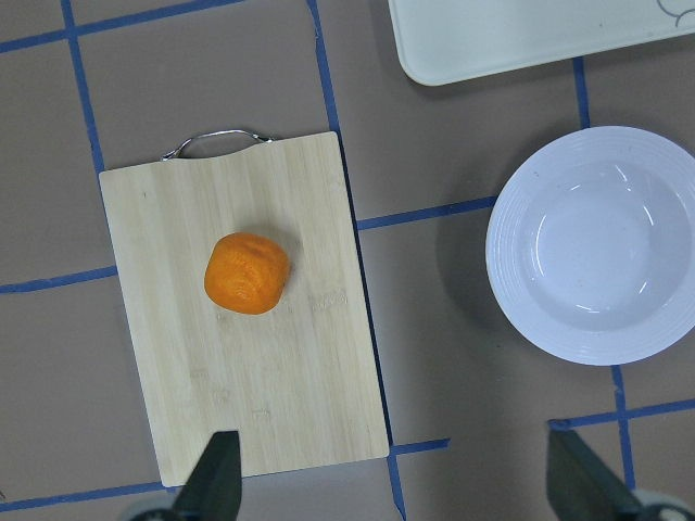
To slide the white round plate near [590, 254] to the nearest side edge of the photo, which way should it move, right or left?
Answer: right
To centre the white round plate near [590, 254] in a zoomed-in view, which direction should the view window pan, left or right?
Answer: right
